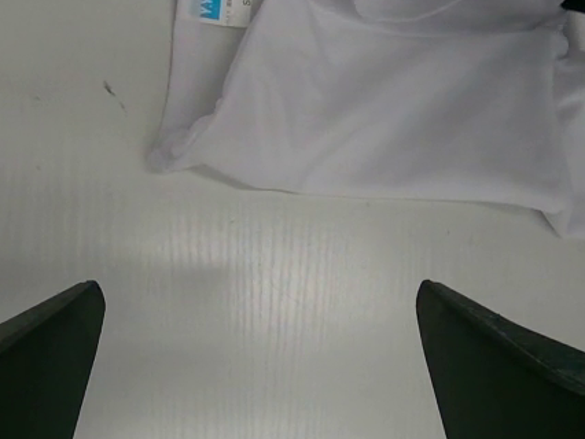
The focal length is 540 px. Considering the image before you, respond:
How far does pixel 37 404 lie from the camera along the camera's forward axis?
0.104 m

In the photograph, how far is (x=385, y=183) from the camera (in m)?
0.297

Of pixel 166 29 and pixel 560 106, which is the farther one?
pixel 560 106

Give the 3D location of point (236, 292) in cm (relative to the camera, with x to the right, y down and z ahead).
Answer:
(-2.8, 3.7, 26.8)

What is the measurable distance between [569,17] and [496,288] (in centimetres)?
17.9

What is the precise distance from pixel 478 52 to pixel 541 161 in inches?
2.97

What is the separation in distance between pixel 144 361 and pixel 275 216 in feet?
0.315

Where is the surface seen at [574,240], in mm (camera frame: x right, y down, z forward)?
(172, 13, 337)

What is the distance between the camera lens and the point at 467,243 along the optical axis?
0.313 meters

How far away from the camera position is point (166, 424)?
253mm

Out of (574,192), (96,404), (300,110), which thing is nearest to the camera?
(96,404)

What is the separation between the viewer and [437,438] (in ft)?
0.975

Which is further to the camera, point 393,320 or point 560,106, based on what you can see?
point 560,106

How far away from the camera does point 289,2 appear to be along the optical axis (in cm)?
28.8

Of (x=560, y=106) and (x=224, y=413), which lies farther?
(x=560, y=106)

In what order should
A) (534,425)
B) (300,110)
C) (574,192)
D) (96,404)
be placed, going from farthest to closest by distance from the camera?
1. (574,192)
2. (300,110)
3. (96,404)
4. (534,425)

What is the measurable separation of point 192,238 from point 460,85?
0.179 m

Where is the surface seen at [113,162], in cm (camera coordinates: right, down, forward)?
(-8.6, -2.7, 25.5)

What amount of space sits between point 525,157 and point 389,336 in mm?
137

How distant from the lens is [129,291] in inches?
9.94

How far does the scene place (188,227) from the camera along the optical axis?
26.4 cm

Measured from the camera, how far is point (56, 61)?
25.1cm

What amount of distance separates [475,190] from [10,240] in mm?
248
